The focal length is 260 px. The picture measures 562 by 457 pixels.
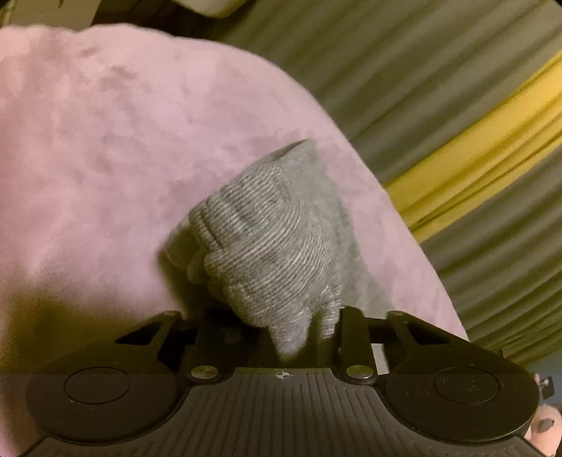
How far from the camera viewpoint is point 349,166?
407 millimetres

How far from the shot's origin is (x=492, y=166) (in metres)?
0.841

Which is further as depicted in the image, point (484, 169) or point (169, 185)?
point (484, 169)

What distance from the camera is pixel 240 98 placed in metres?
0.282

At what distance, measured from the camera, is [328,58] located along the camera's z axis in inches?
40.46

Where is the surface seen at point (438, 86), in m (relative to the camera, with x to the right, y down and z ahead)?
(0.653, -0.620, 0.844)

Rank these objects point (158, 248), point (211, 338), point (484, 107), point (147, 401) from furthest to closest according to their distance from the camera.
point (484, 107), point (158, 248), point (211, 338), point (147, 401)

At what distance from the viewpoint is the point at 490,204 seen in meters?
0.948

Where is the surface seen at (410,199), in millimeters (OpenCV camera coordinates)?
(591, -159, 1122)

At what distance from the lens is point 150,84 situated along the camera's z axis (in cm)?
19.1

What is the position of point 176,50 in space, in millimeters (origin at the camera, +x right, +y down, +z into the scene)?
(-130, -222, 244)

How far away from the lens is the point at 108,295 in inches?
4.05

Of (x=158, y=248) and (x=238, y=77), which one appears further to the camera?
(x=238, y=77)

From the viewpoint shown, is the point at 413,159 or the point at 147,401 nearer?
the point at 147,401

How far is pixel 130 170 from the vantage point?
0.144 meters

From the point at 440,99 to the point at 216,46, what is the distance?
984 mm

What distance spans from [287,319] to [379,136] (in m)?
1.171

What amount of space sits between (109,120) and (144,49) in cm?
14.0

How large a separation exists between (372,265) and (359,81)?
1.034 meters

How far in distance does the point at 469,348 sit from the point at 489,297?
1514 mm

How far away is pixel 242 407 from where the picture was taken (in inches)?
1.95

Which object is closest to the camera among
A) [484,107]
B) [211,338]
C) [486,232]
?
[211,338]

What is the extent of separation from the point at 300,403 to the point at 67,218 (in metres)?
0.135
